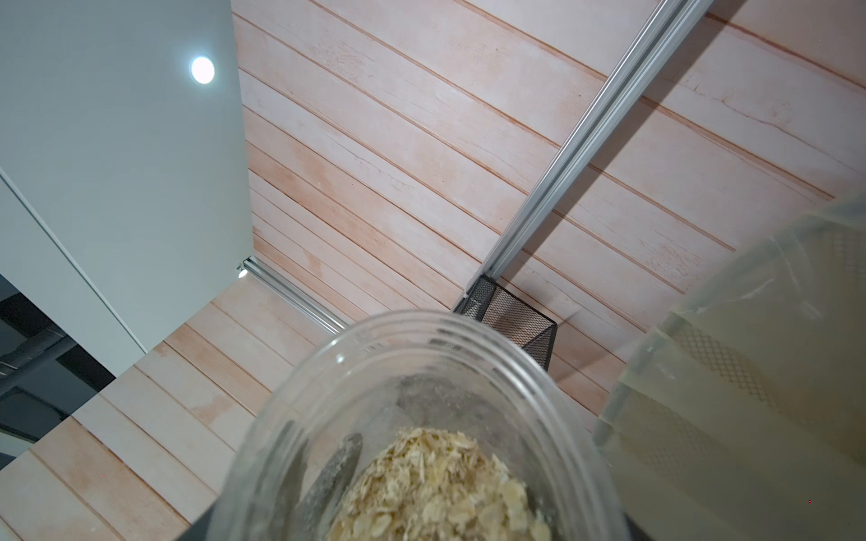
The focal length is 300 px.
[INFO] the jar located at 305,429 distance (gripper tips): 4.3 cm
